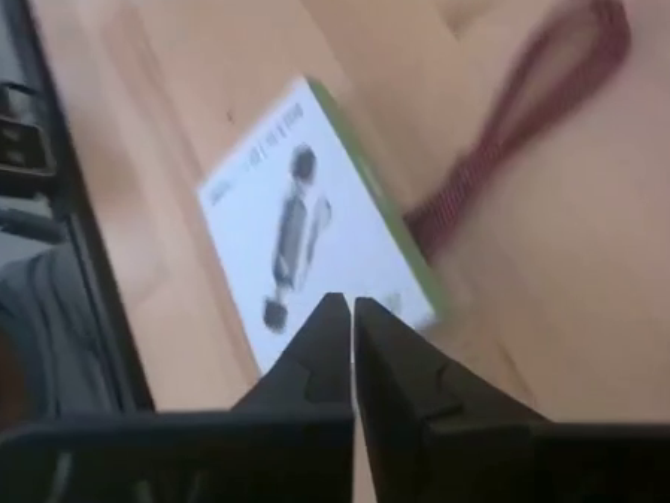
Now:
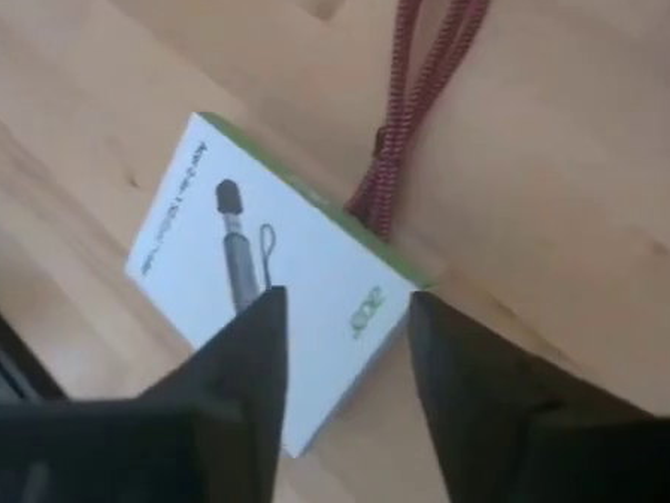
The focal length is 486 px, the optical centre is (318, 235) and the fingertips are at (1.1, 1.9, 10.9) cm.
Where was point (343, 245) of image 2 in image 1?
[385, 246]
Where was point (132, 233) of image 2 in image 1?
[213, 162]
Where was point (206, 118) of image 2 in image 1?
[311, 86]
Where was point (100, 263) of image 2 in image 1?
[179, 176]
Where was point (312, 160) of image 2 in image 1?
[392, 158]
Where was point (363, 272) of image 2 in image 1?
[392, 274]
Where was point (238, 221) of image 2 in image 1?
[304, 190]
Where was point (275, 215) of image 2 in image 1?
[337, 197]
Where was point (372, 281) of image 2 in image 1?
[396, 285]
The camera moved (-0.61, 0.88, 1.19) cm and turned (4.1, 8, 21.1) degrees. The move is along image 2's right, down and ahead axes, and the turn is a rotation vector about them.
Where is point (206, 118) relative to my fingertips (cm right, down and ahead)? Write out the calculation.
Match in image 1: (311, 86)
Lens distortion: small
Corrected for the turn = (311, 86) rotated by (-4.1, -8, -21.1) degrees = (198, 145)
Parallax in y = 145 - 118 = 27 px
Pixels from centre = 145 - 235 = -90 px
Depth = (focal length * move down - pixels from centre * move ahead) / parallax = (486 * 0.88 - (-90) * 1.19) / 27 = (427.68 - (-107.1)) / 27 = 534.78 / 27 = 19.8 cm
Right of the camera = (x - centre x) * depth / focal length = (206 - 318) * 19.8 / 486 = -4.6 cm
Down from the camera = (y - centre y) * depth / focal length = (118 - 235) * 19.8 / 486 = -4.8 cm
From the fingertips = (right, down, depth) - fingertips = (-4.6, -4.8, 19.8) - (1.1, 1.9, 10.9) = (-5.7, -6.7, 8.9) cm
Between the fingers? no
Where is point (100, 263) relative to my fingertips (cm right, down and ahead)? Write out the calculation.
Match in image 1: (179, 176)
Lens distortion: small
Corrected for the turn = (179, 176) rotated by (-4.1, -8, -21.1) degrees = (98, 278)
Parallax in y = 278 - 263 = 15 px
Pixels from centre = 278 - 235 = 43 px
Depth = (focal length * move down - pixels from centre * move ahead) / parallax = (486 * 0.88 - 43 * 1.19) / 15 = (427.68 - 51.17) / 15 = 376.51 / 15 = 25.1 cm
Right of the camera = (x - centre x) * depth / focal length = (100 - 318) * 25.1 / 486 = -11.3 cm
Down from the camera = (y - centre y) * depth / focal length = (263 - 235) * 25.1 / 486 = 1.4 cm
From the fingertips = (right, down, depth) - fingertips = (-11.3, 1.4, 25.1) - (1.1, 1.9, 10.9) = (-12.4, -0.5, 14.2) cm
Between the fingers? no
